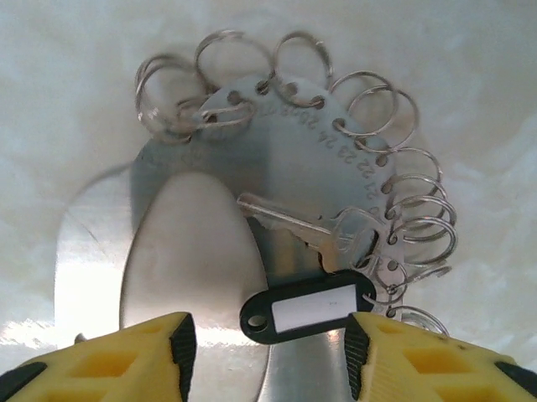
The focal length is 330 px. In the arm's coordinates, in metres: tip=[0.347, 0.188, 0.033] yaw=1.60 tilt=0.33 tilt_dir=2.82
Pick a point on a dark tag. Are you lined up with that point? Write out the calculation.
Dark tag: at (306, 306)
Going straight down, the gripper lands at: (263, 299)
Gap right in the image ≈ 0.015 m
Gap up in the image ≈ -0.003 m
Image right, in the arm's axes = (cos(yaw), sin(yaw)) = (cos(1.60), sin(1.60)) = (-0.029, 1.000)
Image up, in the arm's axes = (-sin(yaw), cos(yaw)) = (-1.000, -0.029)
Move = gap right × image right + gap up × image up = 0.015 × (-0.029, 1.000) + (-0.003) × (-1.000, -0.029) = (0.003, 0.015) m
New position = tip + move = (0.347, 0.188) + (0.003, 0.015) = (0.350, 0.203) m
Length of the move = √(0.003² + 0.015²) = 0.015 m
Lined up (within 0.02 m)? 0.015 < 0.02, so yes
